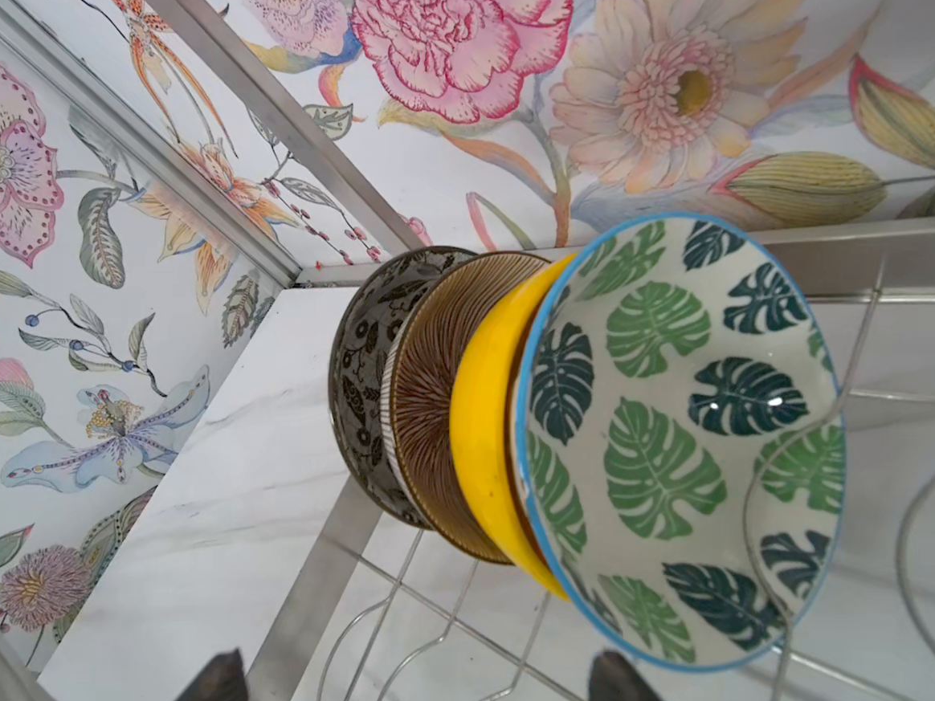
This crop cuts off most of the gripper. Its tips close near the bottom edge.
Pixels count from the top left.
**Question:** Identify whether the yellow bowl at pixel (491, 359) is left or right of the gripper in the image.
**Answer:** right

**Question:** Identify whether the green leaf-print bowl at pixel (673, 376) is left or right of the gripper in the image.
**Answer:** right

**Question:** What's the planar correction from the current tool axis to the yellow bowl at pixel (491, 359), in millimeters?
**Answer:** right: 22, up: 23

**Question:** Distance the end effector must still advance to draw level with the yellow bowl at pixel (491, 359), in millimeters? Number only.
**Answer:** 82

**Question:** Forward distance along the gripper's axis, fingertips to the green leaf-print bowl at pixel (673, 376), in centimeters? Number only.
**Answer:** 11.7

